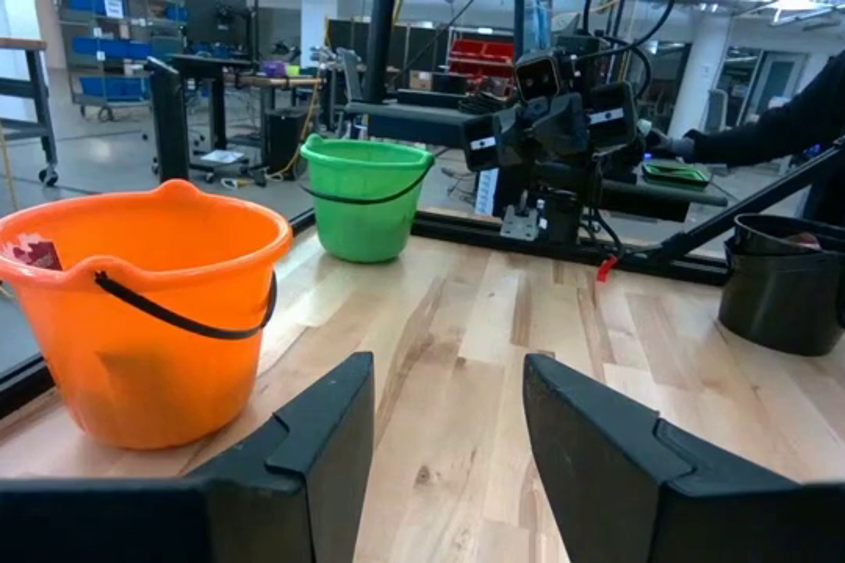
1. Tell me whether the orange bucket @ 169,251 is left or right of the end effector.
Left.
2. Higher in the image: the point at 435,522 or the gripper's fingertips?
The gripper's fingertips.
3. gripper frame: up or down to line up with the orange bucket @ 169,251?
Down.
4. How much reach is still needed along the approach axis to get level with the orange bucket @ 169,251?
About 10.7 in.
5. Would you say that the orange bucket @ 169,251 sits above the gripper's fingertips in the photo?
Yes.
